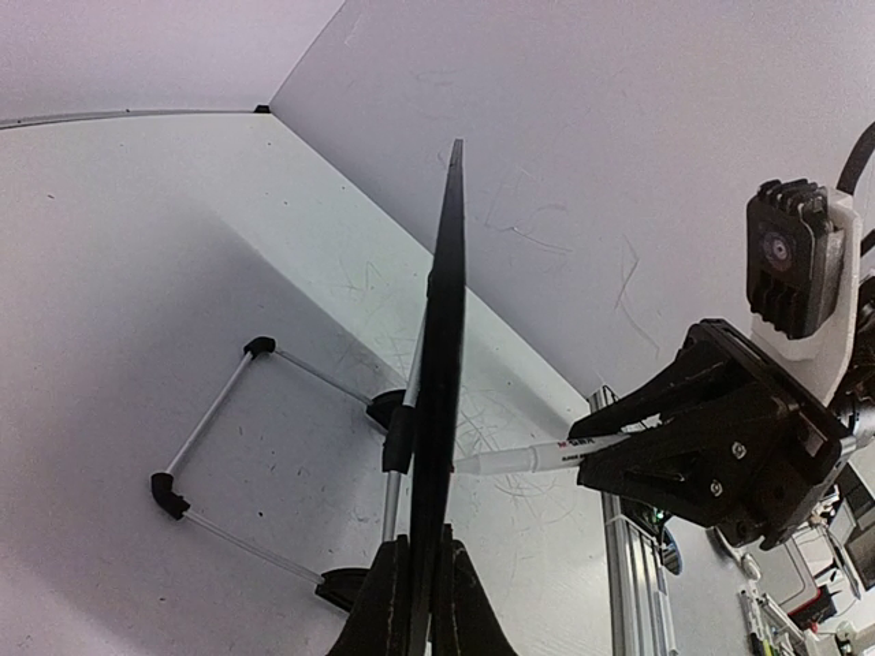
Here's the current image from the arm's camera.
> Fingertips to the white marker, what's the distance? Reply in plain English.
The white marker sits 0.079 m from the gripper's fingertips.
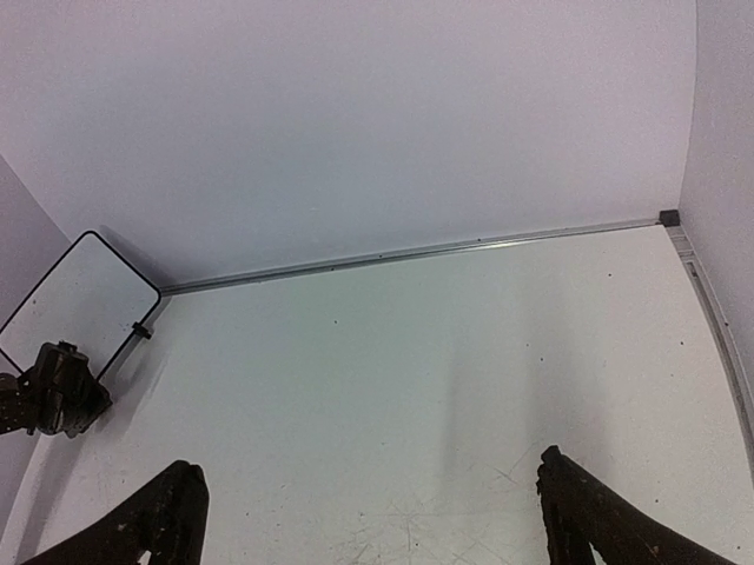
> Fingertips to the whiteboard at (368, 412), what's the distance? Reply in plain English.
The whiteboard at (368, 412) sits 0.352 m from the gripper's fingertips.
